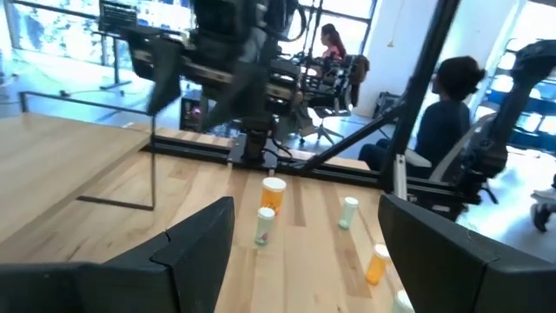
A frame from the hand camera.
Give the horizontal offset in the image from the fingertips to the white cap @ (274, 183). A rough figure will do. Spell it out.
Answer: two centimetres left
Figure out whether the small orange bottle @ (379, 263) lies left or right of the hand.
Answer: right
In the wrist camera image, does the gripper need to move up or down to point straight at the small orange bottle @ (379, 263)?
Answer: down
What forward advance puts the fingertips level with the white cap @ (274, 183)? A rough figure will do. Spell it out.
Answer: forty centimetres
